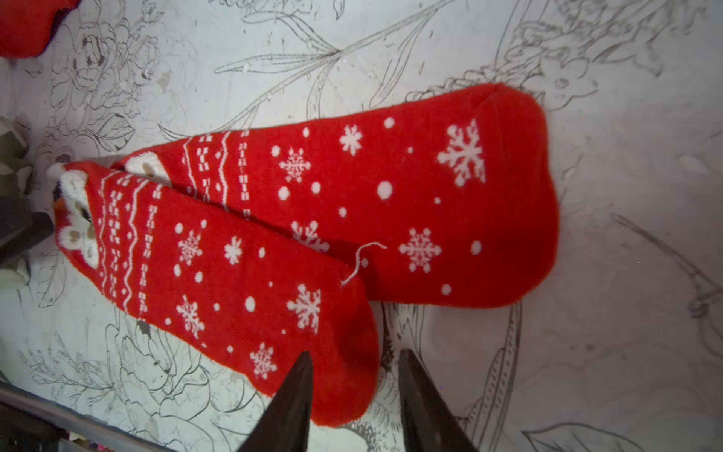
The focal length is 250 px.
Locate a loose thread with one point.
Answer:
(358,262)

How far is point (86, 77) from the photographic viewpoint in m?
0.201

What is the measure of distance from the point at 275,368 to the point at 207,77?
16.2cm

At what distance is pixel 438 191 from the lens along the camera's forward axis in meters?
0.105

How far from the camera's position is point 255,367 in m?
0.128

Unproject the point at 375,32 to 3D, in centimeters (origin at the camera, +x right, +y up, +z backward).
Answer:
(1.0, 8.5, -12.2)

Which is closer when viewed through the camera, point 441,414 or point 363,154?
point 441,414

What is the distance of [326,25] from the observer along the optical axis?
0.428ft

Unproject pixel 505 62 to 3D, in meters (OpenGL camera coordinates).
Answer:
(0.061, 0.060, -0.103)

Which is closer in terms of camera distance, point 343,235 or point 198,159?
point 343,235

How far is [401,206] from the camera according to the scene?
110mm

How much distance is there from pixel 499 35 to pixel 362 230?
0.094 meters

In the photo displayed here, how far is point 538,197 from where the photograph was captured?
3.65 inches

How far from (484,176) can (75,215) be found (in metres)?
0.257

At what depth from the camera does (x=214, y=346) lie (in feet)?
0.448

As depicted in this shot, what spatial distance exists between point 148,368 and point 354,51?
0.739 feet

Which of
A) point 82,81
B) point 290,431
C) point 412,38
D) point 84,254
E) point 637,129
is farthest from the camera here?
point 82,81

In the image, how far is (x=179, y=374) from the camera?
0.161m
